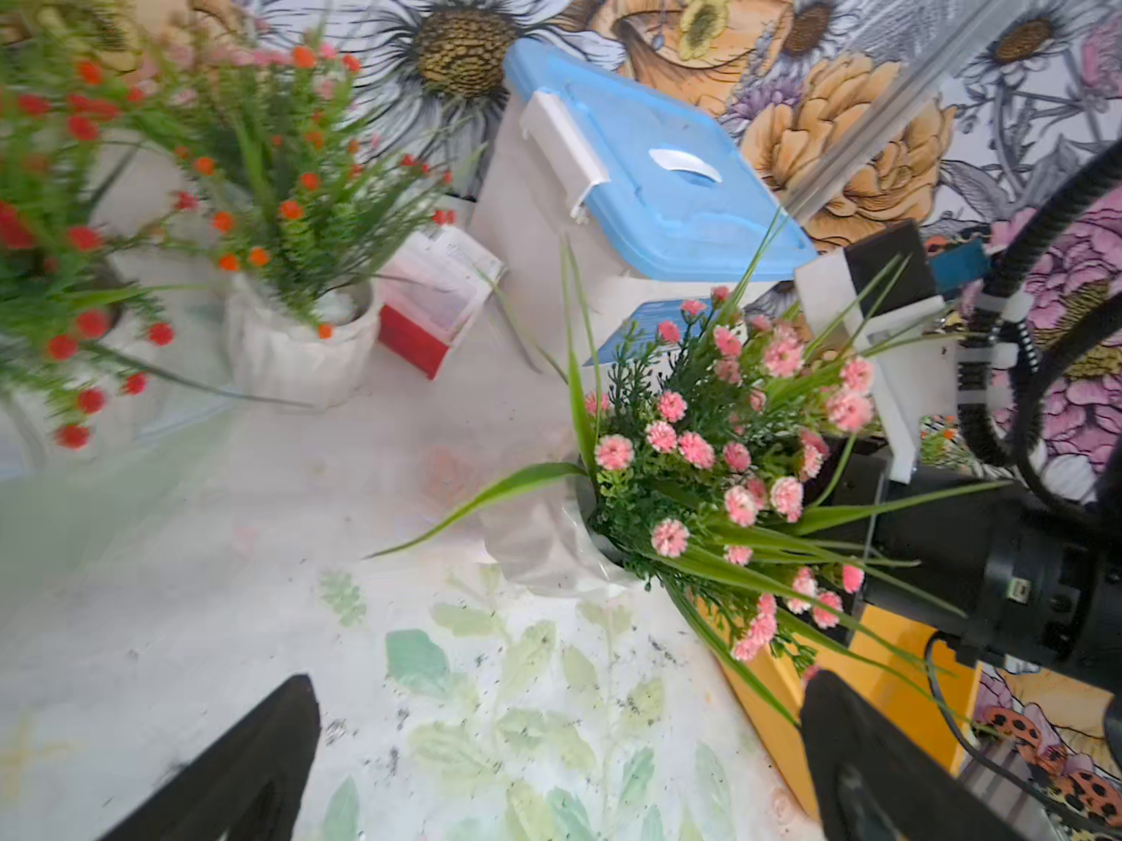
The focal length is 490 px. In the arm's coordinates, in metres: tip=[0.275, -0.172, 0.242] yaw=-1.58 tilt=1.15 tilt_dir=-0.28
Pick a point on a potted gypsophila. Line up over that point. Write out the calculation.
Potted gypsophila: at (311, 214)
Spot straight below the gripper: (343, 759)
Gap right in the picture ≈ -0.092 m
Gap up in the picture ≈ 0.223 m
Picture right, in the arm's axes = (cos(yaw), sin(yaw)) = (cos(-1.58), sin(-1.58)) = (-0.009, -1.000)
Picture up, in the arm's axes = (-sin(yaw), cos(yaw)) = (1.000, -0.009)
Move = gap right * picture right + gap up * picture up = -0.092 * (-0.009, -1.000) + 0.223 * (1.000, -0.009) = (0.224, 0.090) m
New position = tip + move = (0.275, -0.172) + (0.224, 0.090) = (0.499, -0.082) m
Distance to move = sqrt(0.224^2 + 0.090^2) = 0.241 m
Lined up already (within 0.02 m)? 0.241 >= 0.02, so no
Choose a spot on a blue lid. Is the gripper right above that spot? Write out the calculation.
Blue lid: at (682, 224)
Spot straight below the gripper: (343, 759)
Gap right in the picture ≈ 0.147 m
Gap up in the picture ≈ 0.337 m
Picture right, in the arm's axes = (cos(yaw), sin(yaw)) = (cos(-1.58), sin(-1.58)) = (-0.009, -1.000)
Picture up, in the arm's axes = (-sin(yaw), cos(yaw)) = (1.000, -0.009)
Move = gap right * picture right + gap up * picture up = 0.147 * (-0.009, -1.000) + 0.337 * (1.000, -0.009) = (0.336, -0.150) m
New position = tip + move = (0.275, -0.172) + (0.336, -0.150) = (0.611, -0.322) m
Distance to move = sqrt(0.336^2 + (-0.150)^2) = 0.368 m
Lined up (within 0.02 m)? 0.368 >= 0.02, so no
